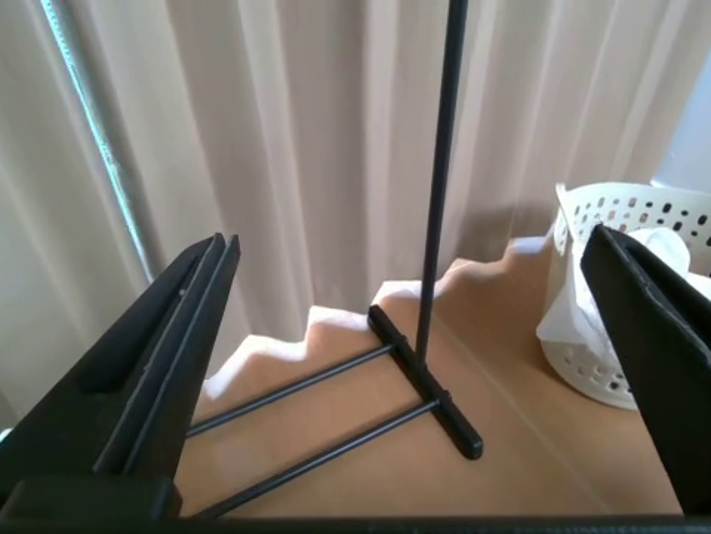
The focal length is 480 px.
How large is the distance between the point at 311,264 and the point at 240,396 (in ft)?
1.008

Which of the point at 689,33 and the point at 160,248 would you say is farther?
the point at 689,33

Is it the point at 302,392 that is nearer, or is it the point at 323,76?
the point at 323,76

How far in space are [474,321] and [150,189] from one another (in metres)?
0.762

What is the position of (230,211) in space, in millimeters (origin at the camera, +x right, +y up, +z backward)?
(-214, 96, -839)

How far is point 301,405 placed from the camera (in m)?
0.969

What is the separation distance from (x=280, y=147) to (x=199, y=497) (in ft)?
1.998

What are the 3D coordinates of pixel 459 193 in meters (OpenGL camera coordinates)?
(0.237, 0.166, -1.088)

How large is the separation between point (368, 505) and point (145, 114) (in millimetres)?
697

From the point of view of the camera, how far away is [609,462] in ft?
2.836

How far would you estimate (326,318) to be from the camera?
113.5 centimetres

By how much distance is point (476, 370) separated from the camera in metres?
1.029

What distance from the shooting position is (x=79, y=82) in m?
0.592

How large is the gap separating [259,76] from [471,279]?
2.521 ft

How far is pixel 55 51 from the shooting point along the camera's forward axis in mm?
559

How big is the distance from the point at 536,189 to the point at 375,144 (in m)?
0.536

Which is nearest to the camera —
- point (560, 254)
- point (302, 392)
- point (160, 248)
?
point (160, 248)

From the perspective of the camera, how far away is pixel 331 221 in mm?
964

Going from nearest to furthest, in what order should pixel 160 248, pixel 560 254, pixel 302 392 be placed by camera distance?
pixel 160 248
pixel 560 254
pixel 302 392

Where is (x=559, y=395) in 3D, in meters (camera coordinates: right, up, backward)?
(0.419, -0.263, -0.976)

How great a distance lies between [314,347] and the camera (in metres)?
1.085

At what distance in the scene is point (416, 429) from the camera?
3.032 feet

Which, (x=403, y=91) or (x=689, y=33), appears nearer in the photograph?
(x=403, y=91)
